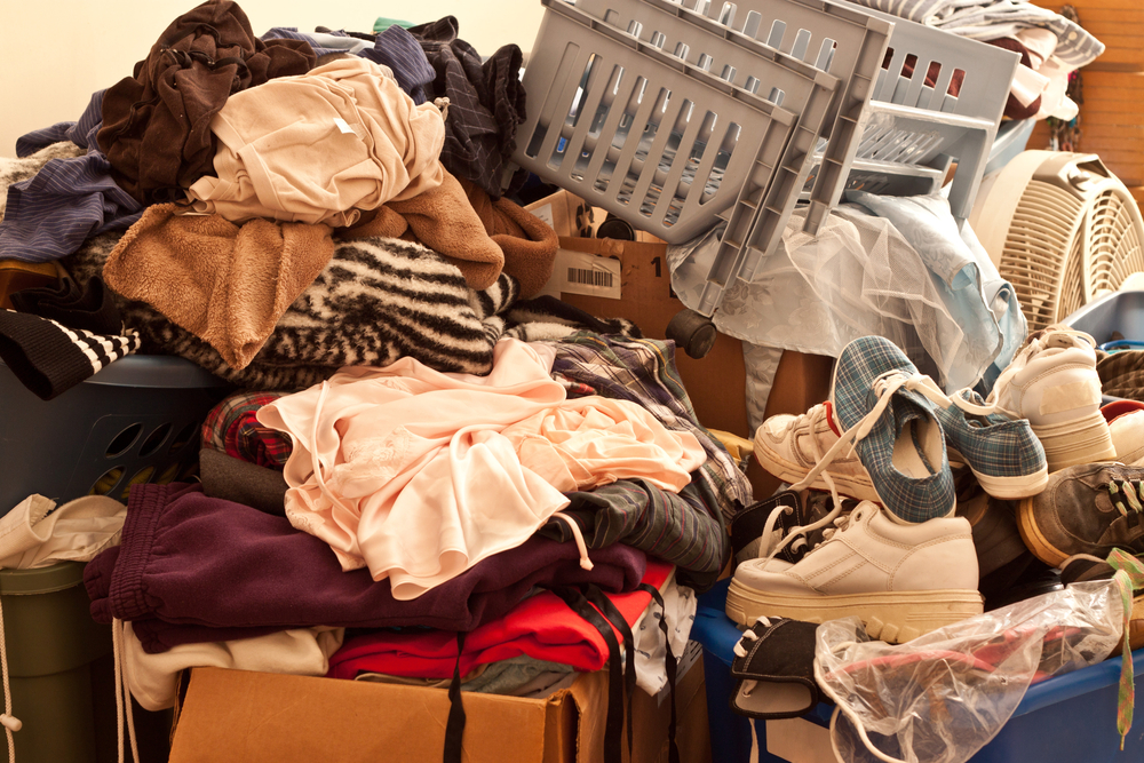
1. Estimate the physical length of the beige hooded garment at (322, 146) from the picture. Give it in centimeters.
I make the beige hooded garment at (322, 146) about 30.1 centimeters.
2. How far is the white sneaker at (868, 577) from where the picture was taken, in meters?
I'd estimate 1.229 meters.
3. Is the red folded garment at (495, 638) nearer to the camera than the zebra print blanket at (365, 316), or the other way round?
the red folded garment
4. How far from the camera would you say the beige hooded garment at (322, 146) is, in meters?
About 1.297 meters from the camera.
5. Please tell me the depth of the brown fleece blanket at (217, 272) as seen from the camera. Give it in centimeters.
Estimated at 125.1 centimeters.
